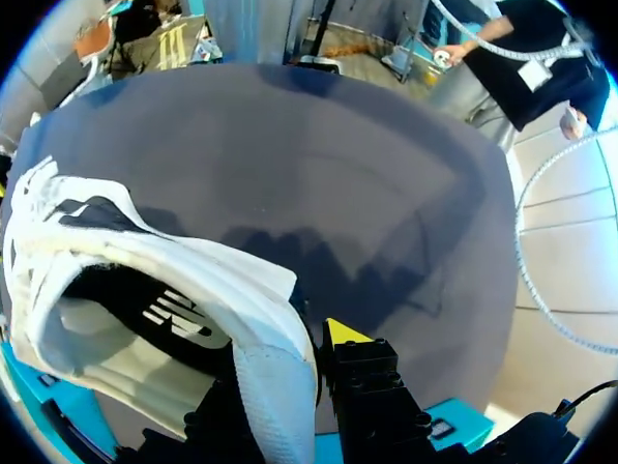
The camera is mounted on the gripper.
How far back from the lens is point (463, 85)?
511 mm.
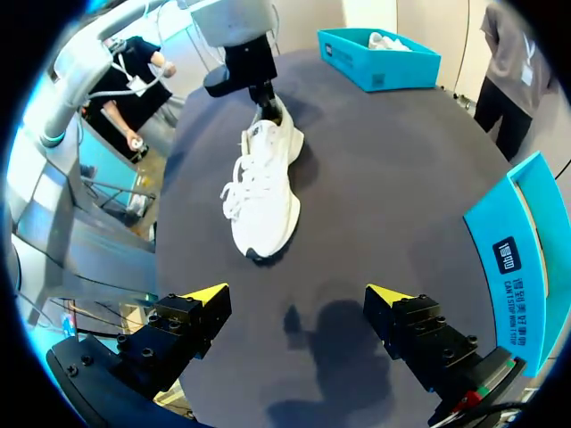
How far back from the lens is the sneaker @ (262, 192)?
263 mm.
